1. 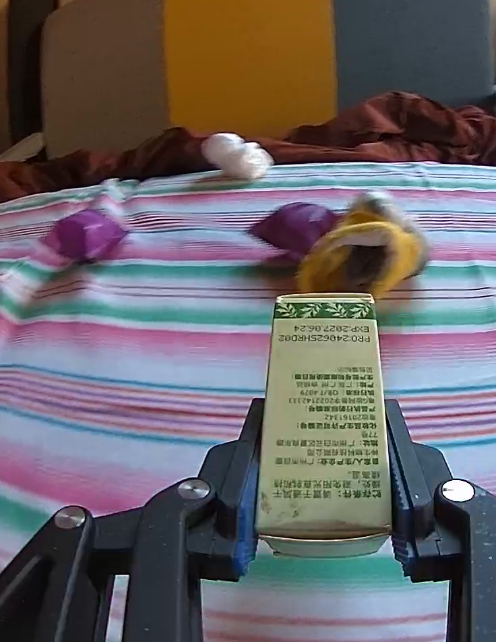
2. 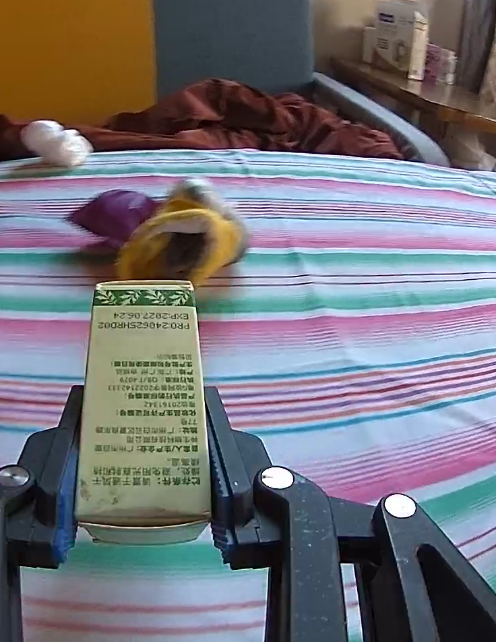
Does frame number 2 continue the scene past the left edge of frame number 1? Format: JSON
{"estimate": "no"}
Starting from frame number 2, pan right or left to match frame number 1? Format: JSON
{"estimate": "left"}
